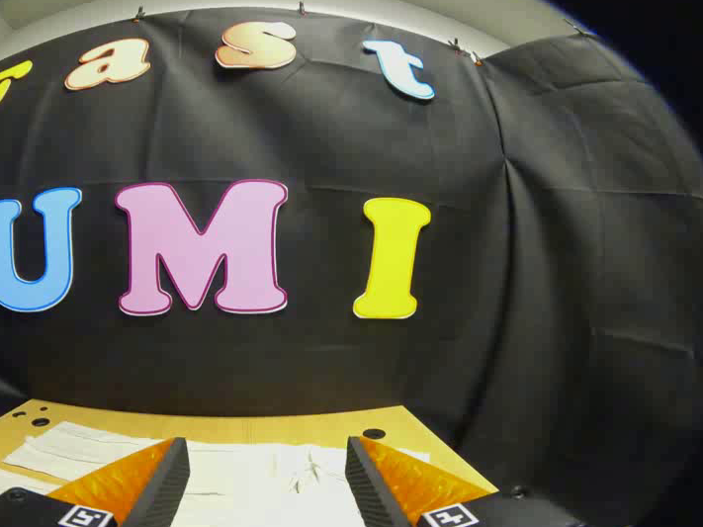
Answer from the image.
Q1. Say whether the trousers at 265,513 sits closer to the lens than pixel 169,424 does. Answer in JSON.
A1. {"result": true}

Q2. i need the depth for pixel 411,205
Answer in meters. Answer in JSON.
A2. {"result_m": 0.759}

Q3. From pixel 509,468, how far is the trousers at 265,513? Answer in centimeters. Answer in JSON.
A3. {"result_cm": 79.6}

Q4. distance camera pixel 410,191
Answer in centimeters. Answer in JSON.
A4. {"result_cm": 76.8}

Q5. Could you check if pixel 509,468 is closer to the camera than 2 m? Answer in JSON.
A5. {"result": true}

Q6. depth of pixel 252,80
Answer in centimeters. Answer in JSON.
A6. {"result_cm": 62.5}

